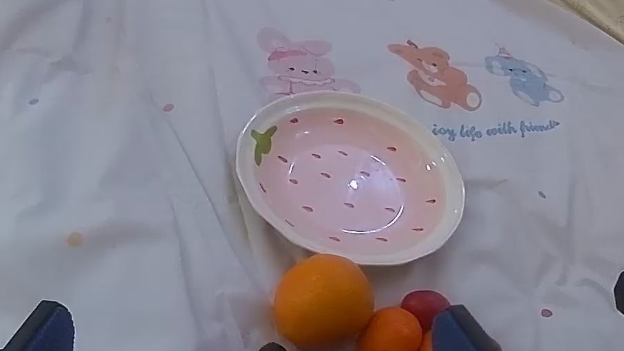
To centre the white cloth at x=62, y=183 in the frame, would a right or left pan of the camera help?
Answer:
left
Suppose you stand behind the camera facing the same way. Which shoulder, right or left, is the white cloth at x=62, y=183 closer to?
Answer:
left
